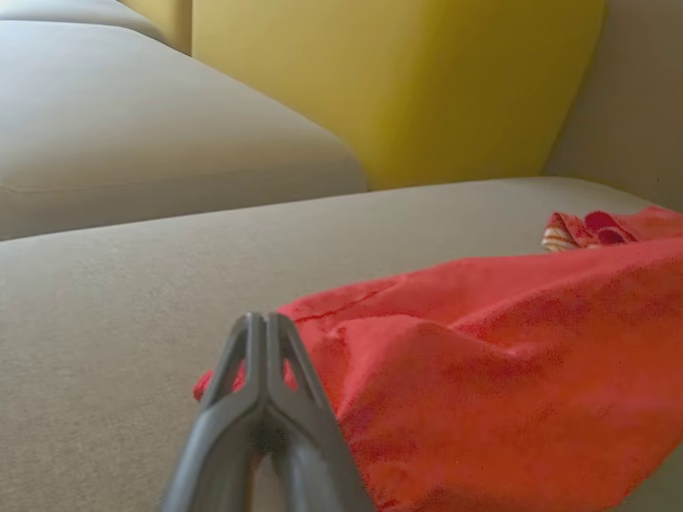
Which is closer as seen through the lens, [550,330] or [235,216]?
[550,330]

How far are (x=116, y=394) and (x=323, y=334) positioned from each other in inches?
4.17

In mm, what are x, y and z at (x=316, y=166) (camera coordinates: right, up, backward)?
(-39, 131, -725)

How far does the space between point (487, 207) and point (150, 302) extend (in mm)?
370

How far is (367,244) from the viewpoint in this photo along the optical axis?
0.41 metres

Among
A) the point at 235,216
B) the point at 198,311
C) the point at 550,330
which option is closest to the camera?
the point at 550,330

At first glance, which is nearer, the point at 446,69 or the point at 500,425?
the point at 500,425

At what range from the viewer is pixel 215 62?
1321mm

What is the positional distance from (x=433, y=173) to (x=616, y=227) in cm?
38.5

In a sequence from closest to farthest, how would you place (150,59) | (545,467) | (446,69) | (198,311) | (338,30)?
(545,467) → (198,311) → (446,69) → (338,30) → (150,59)

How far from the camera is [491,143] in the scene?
819mm

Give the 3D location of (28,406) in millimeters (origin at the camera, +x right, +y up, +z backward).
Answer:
(-144, -71, -207)

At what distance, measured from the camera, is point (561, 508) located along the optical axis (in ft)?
0.64

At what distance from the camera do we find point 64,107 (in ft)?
2.11

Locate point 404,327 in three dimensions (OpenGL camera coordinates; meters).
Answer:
(0.025, -0.030, -0.212)

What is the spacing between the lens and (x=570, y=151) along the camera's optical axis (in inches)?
35.03

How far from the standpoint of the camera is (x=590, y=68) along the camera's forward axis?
2.763 feet

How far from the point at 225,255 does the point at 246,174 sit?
1.017ft

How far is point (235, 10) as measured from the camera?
1192mm

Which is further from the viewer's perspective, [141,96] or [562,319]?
[141,96]

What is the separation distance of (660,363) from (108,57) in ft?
3.43

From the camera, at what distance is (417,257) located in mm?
400

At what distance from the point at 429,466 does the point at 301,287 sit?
0.550 feet
